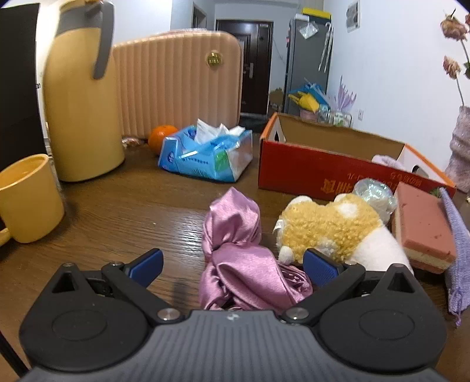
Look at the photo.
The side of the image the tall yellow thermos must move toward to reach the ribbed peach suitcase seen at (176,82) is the right.
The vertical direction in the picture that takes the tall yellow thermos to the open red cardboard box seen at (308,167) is down.
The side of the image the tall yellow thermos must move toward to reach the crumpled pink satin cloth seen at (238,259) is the right.
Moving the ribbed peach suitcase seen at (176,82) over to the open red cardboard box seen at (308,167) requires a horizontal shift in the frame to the right.
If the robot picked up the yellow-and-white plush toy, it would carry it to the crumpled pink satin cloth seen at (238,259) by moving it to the left in the frame.
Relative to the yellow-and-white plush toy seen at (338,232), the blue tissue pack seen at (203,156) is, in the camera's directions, 127 mm left, 85 mm up and 145 mm forward.
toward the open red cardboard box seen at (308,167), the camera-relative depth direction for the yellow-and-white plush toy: farther
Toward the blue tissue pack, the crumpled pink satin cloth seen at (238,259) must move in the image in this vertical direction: up.
